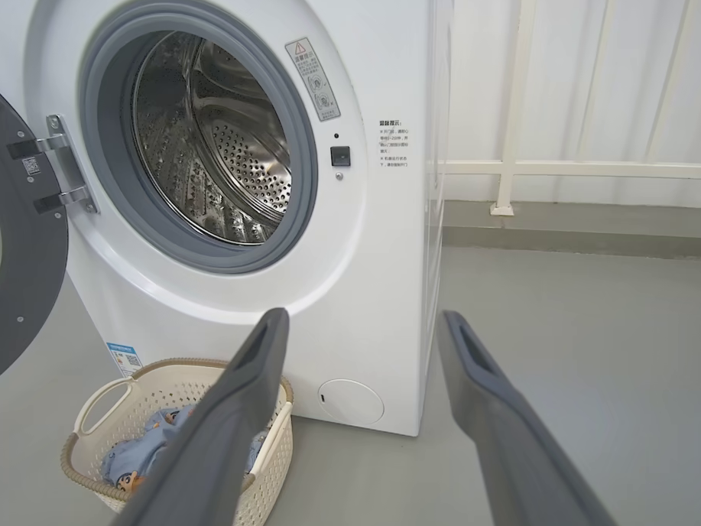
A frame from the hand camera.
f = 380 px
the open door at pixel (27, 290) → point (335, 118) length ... 44.8 cm
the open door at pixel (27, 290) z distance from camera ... 47.4 cm
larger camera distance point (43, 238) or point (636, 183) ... point (636, 183)
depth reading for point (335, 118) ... 39.1 cm
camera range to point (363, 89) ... 35.7 cm
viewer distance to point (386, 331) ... 49.3 cm
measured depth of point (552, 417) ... 62.2 cm
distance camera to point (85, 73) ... 43.5 cm
